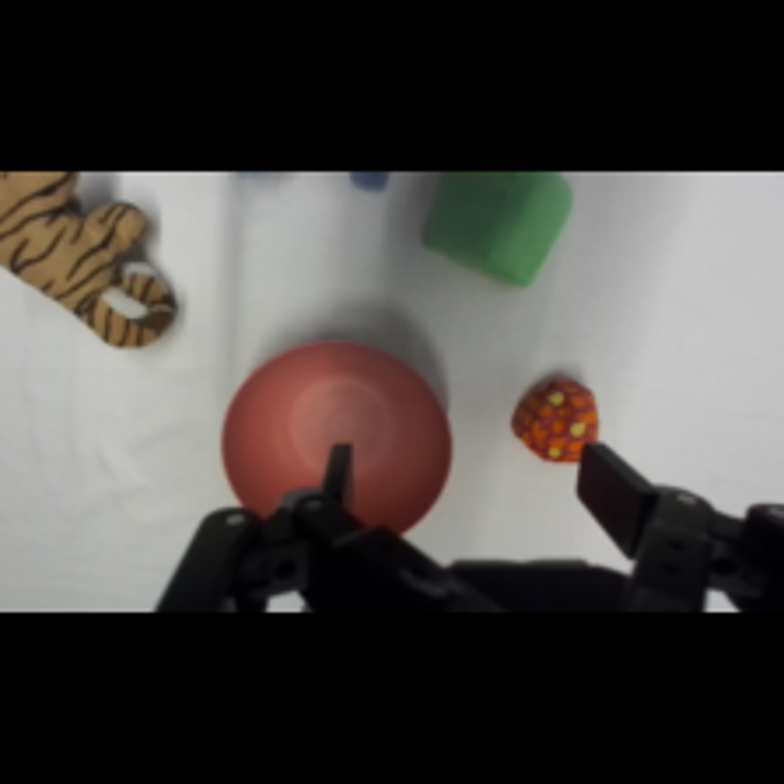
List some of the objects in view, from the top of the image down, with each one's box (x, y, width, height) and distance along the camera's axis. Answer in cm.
tiger striped plush toy: [0, 172, 175, 174]; 27.0 cm
green block: [424, 172, 150, 115]; 29.4 cm
red bowl: [224, 343, 228, 189]; 36.8 cm
orange spotted ball: [514, 378, 84, 84]; 32.9 cm

